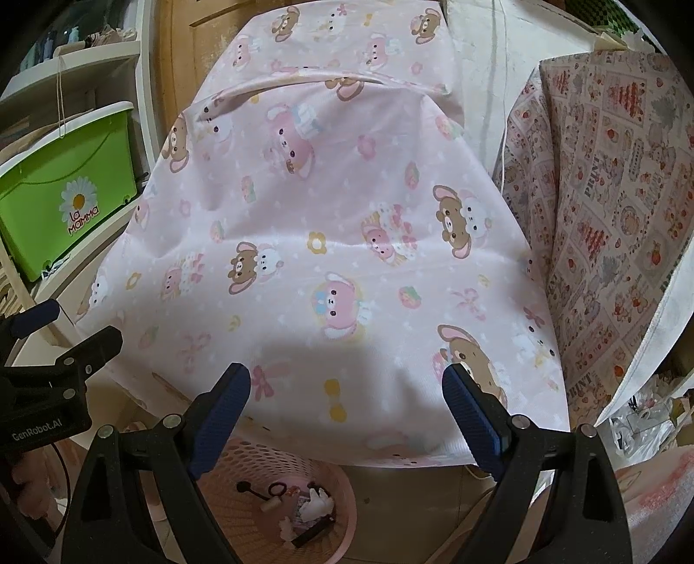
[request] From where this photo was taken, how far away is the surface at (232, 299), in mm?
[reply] roughly 255 millimetres
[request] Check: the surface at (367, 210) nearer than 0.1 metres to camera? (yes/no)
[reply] no
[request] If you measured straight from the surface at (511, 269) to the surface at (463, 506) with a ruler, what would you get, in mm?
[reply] roughly 492 millimetres
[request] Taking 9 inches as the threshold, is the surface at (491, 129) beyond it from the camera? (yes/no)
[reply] yes
